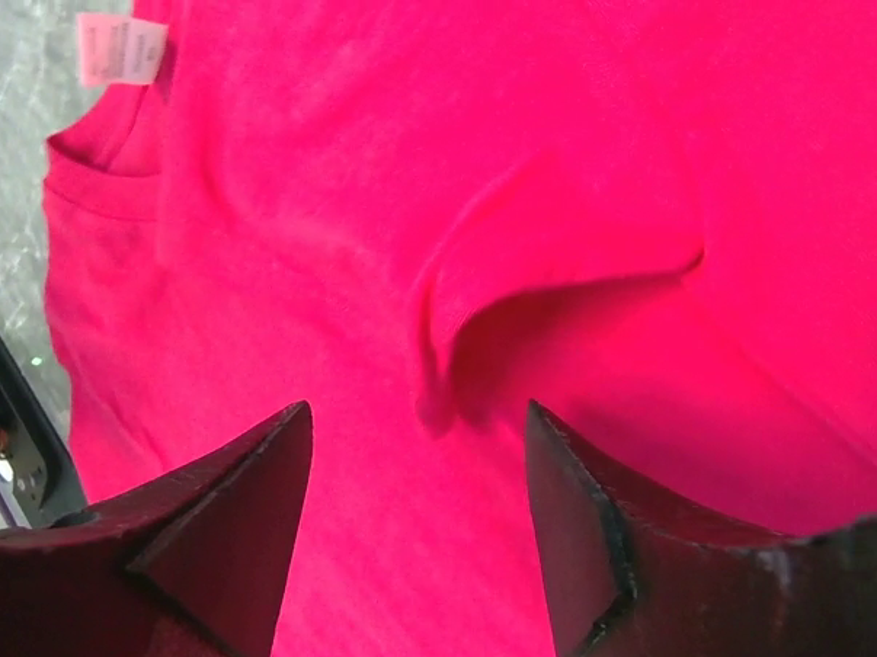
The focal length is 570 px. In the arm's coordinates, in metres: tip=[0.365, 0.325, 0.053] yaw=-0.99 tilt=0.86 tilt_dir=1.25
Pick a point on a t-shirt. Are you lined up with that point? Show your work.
T-shirt: pixel (413, 217)
Going straight down, the gripper lands at: (480, 386)
Offset right in the image ≈ -0.021 m
Offset up in the image ≈ 0.050 m
Image right, in the arm's axes = (cos(yaw), sin(yaw)) = (cos(-0.99), sin(-0.99)) = (0.549, -0.836)
Image up, in the arm's axes = (-sin(yaw), cos(yaw)) = (0.836, 0.549)
Move = offset right * image right + offset up * image up = -0.021 * (0.549, -0.836) + 0.050 * (0.836, 0.549) = (0.030, 0.045) m
New position = tip + move = (0.365, 0.325) + (0.030, 0.045) = (0.395, 0.370) m
Distance to move = sqrt(0.030^2 + 0.045^2) = 0.054 m
Lined up (within 0.02 m)? 0.054 >= 0.02, so no
